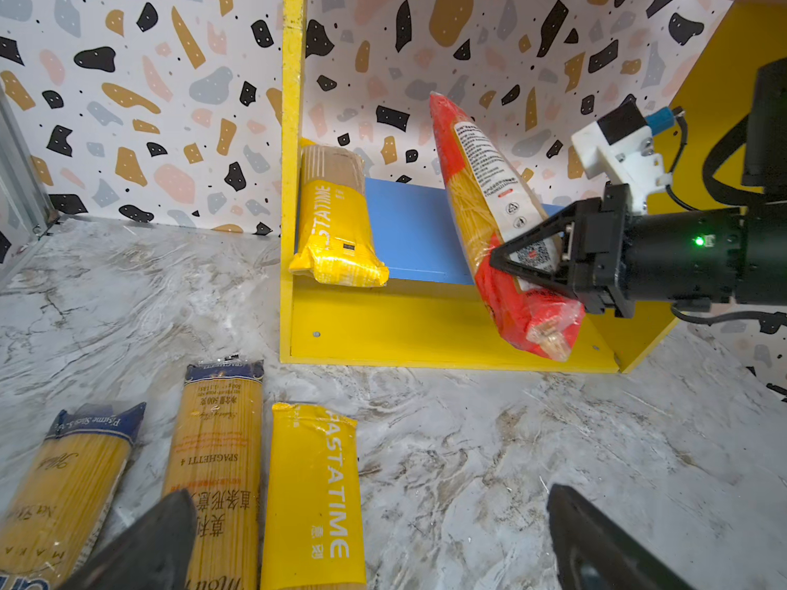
How far ahead along the tool axis is the yellow packet at (337, 255) from the TCP? (Unit: centimeters)
~22.1 cm
Tell me how much farther the gripper must advance to line up with the yellow PASTATIME bag at (313, 549). (Unit: centimeters)
~10.4 cm
Relative to the gripper, how far over to the left or right is the yellow PASTATIME bag at (313, 549)? (Unit: centimeters)
4.5 cm to the left
From the gripper's perspective, how far above or below its aim is the yellow PASTATIME bag at (313, 549)? (Unit: centimeters)
18.4 cm down
Is the yellow packet at (337, 255) positioned to the left or right of the gripper in this frame?
left
